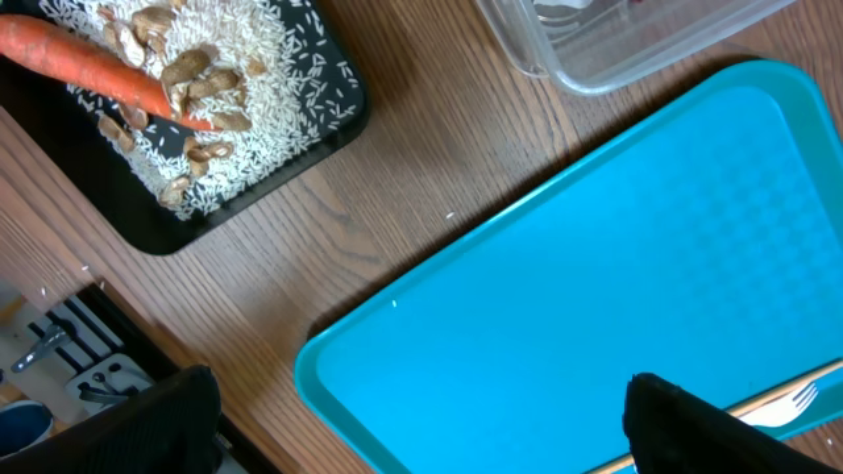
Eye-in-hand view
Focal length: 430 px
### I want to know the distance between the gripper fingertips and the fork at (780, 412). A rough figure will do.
16 inches.

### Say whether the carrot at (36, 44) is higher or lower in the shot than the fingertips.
Higher.

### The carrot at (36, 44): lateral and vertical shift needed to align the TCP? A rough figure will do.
Left by 9 inches; up by 3 inches.

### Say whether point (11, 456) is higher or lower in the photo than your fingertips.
Lower.

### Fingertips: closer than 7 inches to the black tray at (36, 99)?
No.

